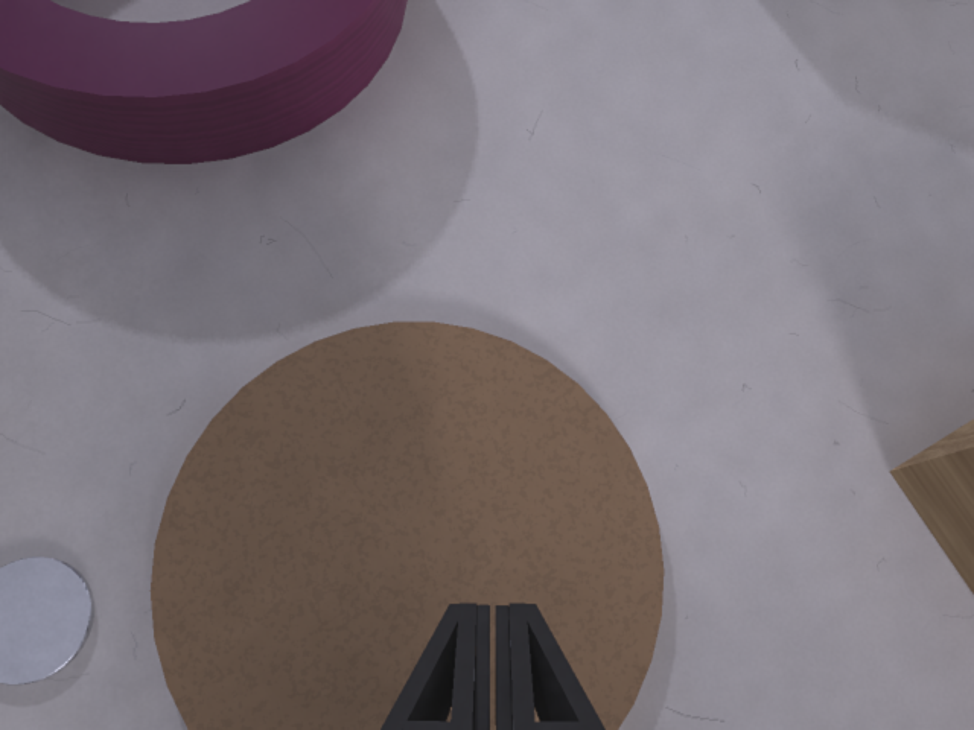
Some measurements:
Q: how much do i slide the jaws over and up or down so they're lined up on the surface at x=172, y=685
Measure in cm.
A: left: 5.8; down: 1.6
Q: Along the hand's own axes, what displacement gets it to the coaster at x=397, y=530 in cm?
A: left: 1.9; up: 0.4; forward: 2.6
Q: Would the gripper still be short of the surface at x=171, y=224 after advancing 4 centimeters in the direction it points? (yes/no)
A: yes
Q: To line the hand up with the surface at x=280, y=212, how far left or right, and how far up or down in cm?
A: left: 4.9; up: 6.0
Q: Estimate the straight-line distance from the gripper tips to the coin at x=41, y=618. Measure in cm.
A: 8.5
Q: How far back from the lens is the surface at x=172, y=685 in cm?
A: 13.6
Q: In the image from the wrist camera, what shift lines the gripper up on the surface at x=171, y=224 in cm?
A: left: 7.3; up: 5.8
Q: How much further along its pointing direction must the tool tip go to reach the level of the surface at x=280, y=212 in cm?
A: 7.1
